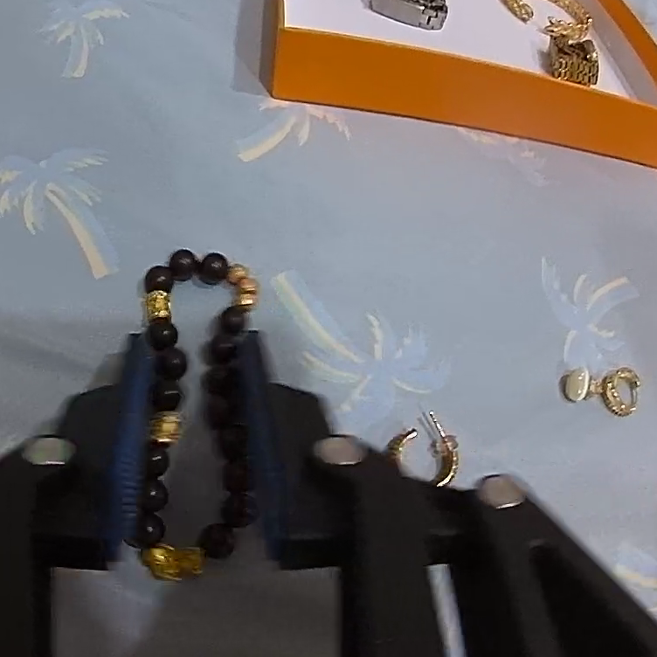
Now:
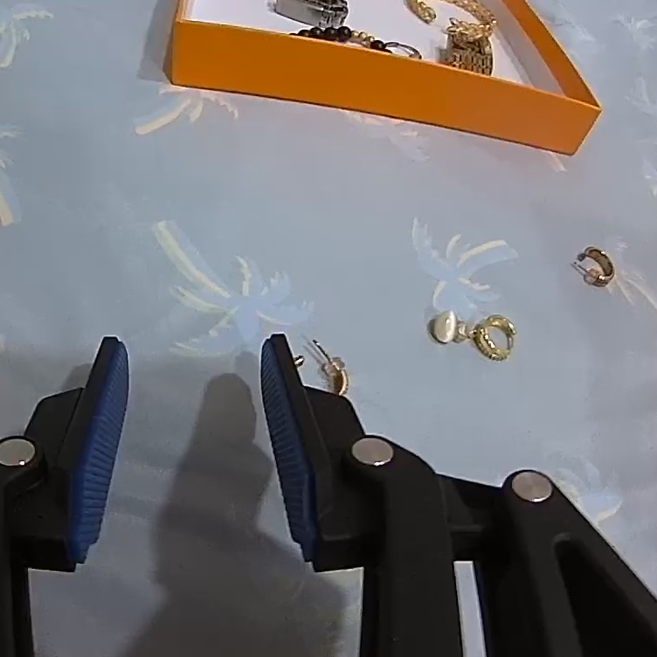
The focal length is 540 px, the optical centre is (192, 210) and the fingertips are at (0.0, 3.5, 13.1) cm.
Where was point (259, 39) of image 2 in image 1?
[367, 49]
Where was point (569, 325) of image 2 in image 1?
out of view
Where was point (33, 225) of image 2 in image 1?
[129, 276]
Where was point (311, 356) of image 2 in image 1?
[425, 432]
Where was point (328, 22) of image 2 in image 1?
[430, 23]
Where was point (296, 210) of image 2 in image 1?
[423, 251]
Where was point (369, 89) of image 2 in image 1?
[480, 103]
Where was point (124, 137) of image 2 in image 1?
[226, 164]
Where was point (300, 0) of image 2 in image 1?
out of view
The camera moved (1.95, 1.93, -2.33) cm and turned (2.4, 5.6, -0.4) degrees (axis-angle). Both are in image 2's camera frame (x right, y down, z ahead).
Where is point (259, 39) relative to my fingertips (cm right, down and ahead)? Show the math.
In image 1: (367, 49)
Lens distortion: too large to triangulate
Estimated depth: about 20.4 cm
Right of the camera: about 2.6 cm
Down from the camera: about -6.7 cm
From the fingertips = (right, down, depth) - fingertips = (2.6, -6.7, 20.4) - (0.0, 3.5, 13.1) = (2.6, -10.2, 7.3) cm
If I closed now, would that point be between the fingertips? no
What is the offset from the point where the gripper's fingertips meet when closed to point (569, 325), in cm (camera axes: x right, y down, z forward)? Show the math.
In image 1: out of view, so can't triangulate
Estimated depth: about 15.5 cm
Right of the camera: about 13.5 cm
Down from the camera: about 4.1 cm
From the fingertips = (right, down, depth) - fingertips = (13.5, 4.1, 15.5) - (0.0, 3.5, 13.1) = (13.5, 0.6, 2.4) cm
If I closed now, would that point be between the fingertips? no
